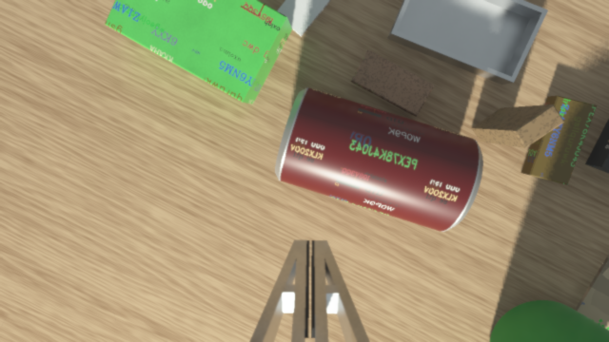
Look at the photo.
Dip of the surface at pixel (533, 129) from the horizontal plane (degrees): 0°
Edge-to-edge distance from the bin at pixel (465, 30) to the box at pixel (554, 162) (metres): 0.033 m
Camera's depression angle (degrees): 81°
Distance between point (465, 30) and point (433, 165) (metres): 0.115 m
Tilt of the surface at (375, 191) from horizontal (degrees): 30°
